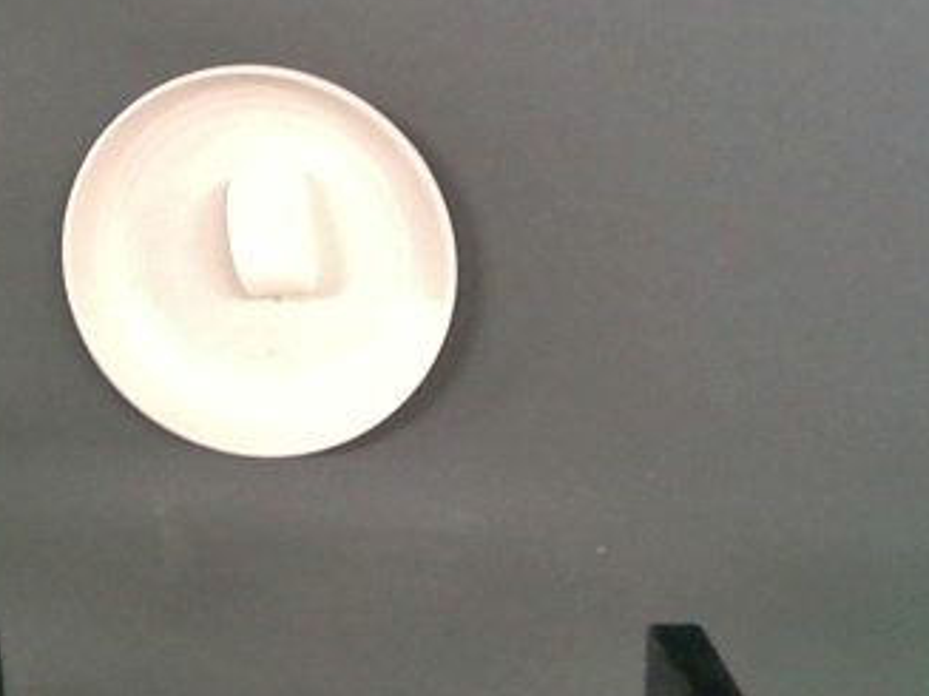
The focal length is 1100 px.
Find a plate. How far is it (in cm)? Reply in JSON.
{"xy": [140, 336], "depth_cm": 56.6}
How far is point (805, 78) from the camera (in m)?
0.511
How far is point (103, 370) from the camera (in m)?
0.562
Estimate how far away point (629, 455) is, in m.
0.564
